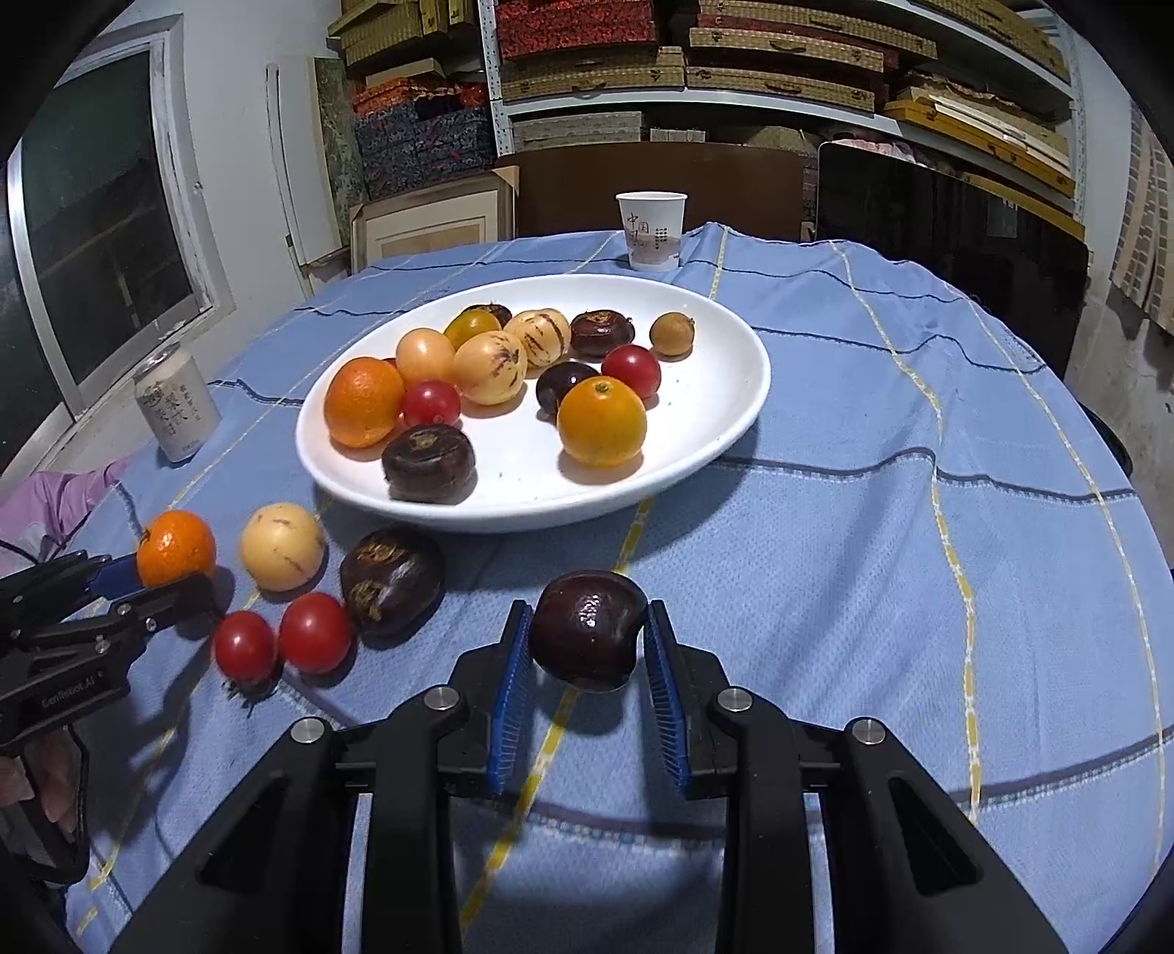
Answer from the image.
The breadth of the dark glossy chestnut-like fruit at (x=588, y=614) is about 3 cm.
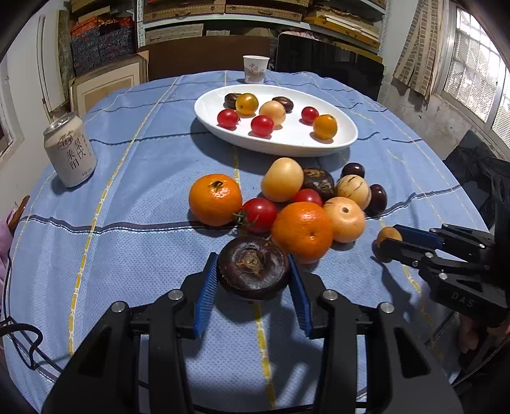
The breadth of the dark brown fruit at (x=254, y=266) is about 4 cm.
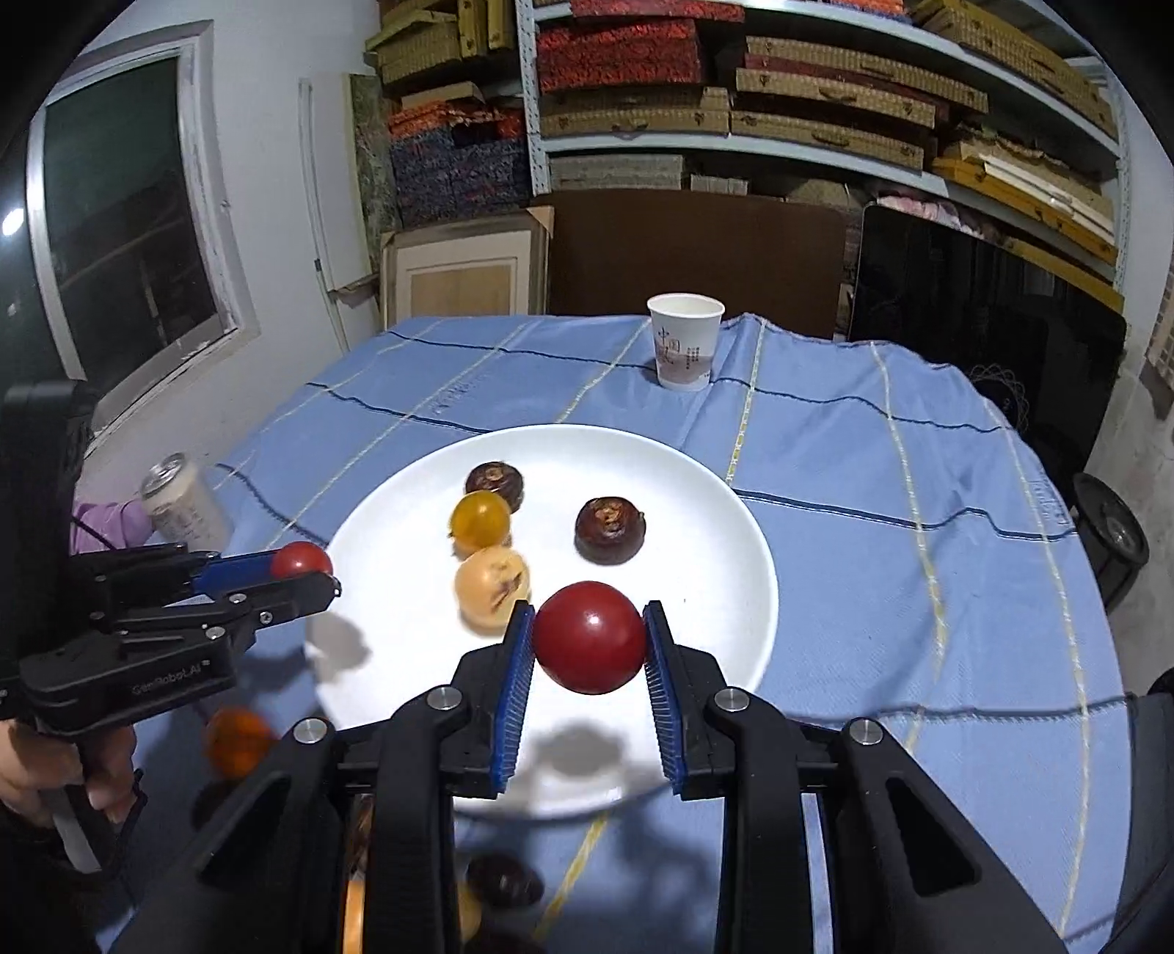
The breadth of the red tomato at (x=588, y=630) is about 3 cm.
